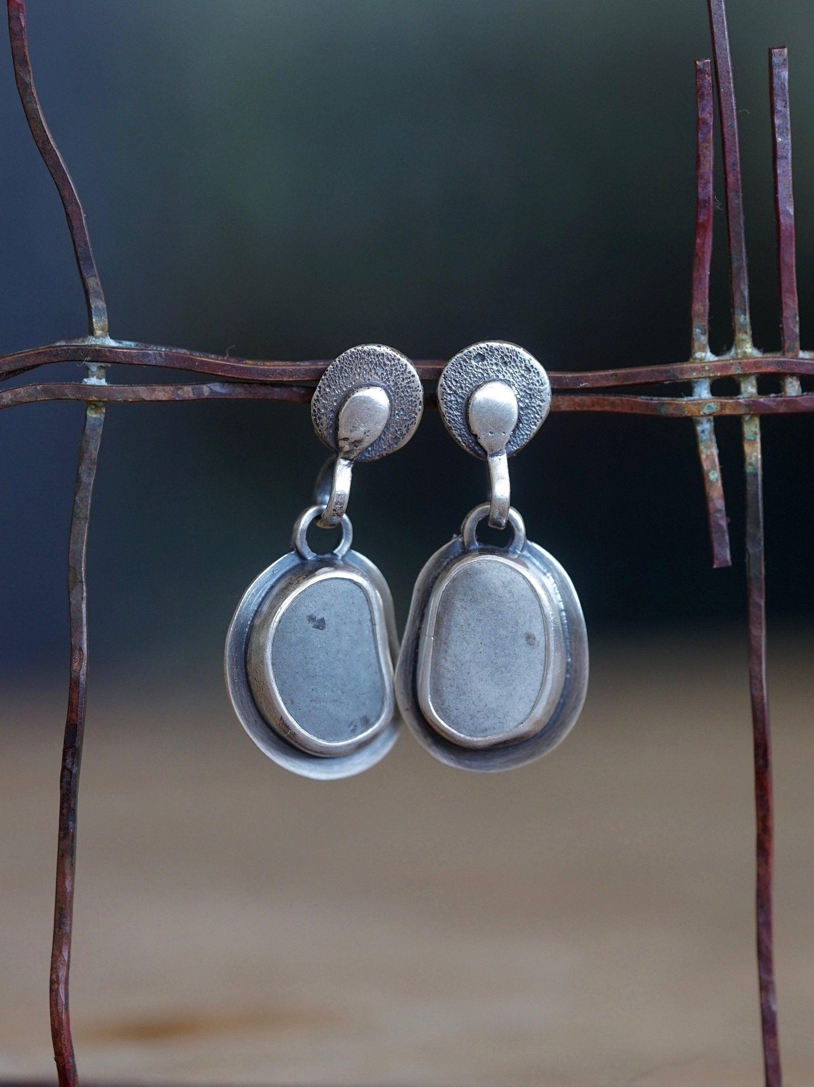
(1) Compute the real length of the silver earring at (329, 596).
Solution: Approximately 39 mm.
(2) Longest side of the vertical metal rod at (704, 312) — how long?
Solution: Approximately 44 mm.
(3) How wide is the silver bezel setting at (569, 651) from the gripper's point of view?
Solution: Approximately 17 mm.
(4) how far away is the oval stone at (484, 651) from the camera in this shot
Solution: Approximately 169 mm.
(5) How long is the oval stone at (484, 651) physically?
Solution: Approximately 17 mm.
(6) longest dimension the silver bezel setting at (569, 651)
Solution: Approximately 24 mm.
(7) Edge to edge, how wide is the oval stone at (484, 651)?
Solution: Approximately 11 mm.
